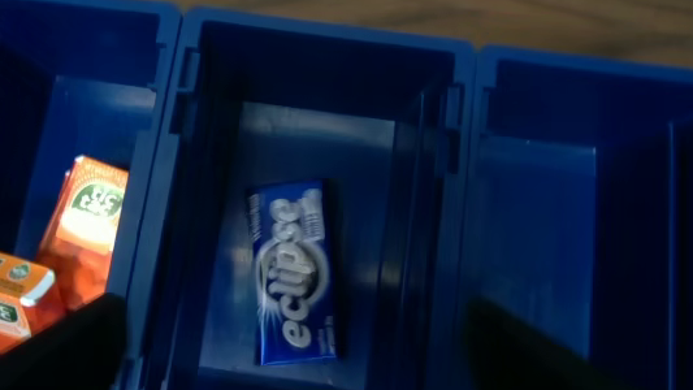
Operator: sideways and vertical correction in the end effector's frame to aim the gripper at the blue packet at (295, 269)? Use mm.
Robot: left by 3 mm, down by 53 mm
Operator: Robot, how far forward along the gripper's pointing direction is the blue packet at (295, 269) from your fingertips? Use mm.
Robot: 68 mm
